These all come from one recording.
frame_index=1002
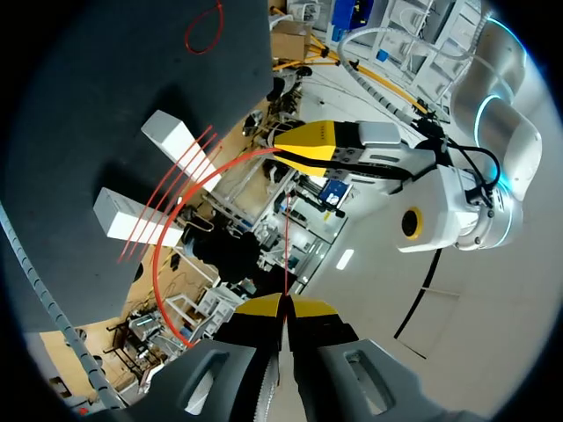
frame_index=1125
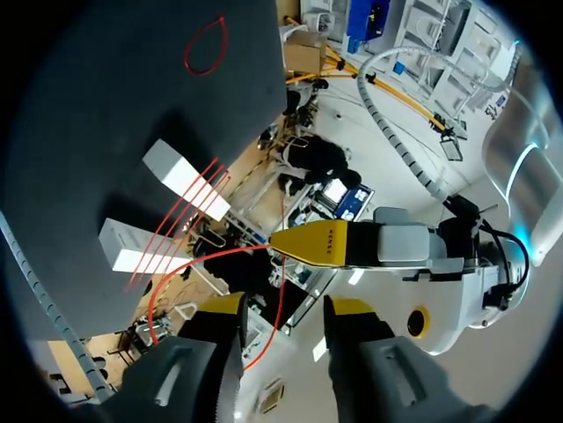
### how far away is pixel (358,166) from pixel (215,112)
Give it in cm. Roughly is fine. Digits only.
341

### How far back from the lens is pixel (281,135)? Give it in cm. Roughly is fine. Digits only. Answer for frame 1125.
232

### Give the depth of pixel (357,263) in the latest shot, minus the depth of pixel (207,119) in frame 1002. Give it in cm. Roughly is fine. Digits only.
-38

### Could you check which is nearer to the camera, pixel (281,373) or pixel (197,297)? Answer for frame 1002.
pixel (281,373)

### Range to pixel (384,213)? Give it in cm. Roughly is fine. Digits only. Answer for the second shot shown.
11

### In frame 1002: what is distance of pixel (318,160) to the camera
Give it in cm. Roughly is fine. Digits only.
15

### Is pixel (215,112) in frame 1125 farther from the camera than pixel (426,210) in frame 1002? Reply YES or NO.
YES

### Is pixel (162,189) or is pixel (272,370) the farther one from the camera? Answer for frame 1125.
pixel (272,370)

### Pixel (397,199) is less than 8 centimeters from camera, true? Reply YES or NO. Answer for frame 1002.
NO

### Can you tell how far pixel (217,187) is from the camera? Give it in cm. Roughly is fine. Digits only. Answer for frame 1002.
225

